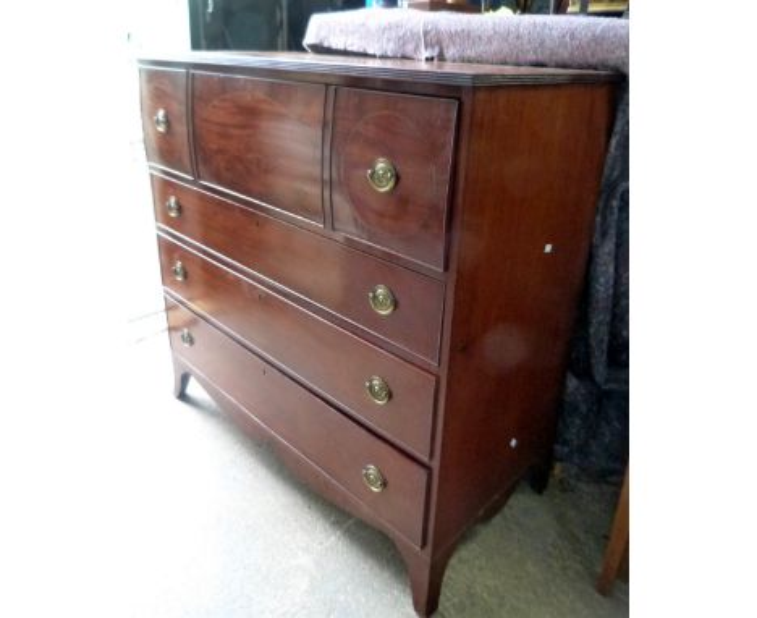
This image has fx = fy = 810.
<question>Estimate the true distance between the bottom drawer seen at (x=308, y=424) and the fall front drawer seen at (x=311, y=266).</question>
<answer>Roughly 1.5 feet in a straight line.</answer>
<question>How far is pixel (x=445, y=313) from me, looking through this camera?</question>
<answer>I'd estimate 5.3 feet.</answer>
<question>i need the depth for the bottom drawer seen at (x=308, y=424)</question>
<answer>Its depth is about 6.9 feet.</answer>
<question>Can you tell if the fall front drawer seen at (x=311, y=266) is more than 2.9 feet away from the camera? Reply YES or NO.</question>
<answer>YES</answer>
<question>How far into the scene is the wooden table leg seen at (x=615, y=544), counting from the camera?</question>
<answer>It's roughly 6.5 feet from the lens.</answer>
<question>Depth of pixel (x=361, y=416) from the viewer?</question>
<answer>Its depth is about 6.3 feet.</answer>
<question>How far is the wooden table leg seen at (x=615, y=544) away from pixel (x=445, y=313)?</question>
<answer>About 2.6 feet apart.</answer>
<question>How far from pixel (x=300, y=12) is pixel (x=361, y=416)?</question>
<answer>The distance is about 4.8 feet.</answer>
